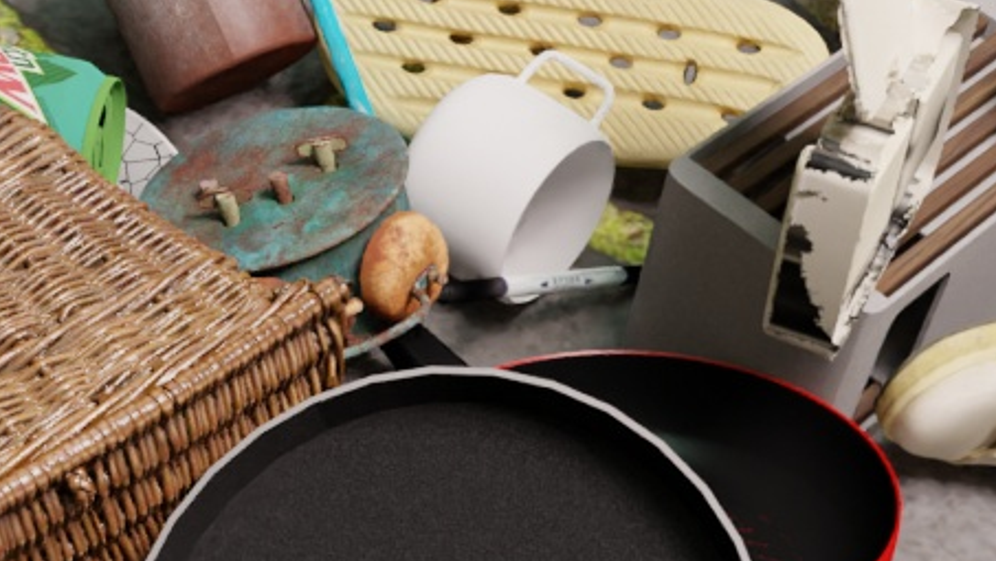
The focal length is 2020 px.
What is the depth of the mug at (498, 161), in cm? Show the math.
Edge pixels: (523, 70), (523, 301)
Physical size ≈ 10.8 cm
Size in pixels = 301 - 70 = 231 px
Depth = focal length · physical size / size in pixels = 2020 · 10.8 / 231 = 94.4 cm
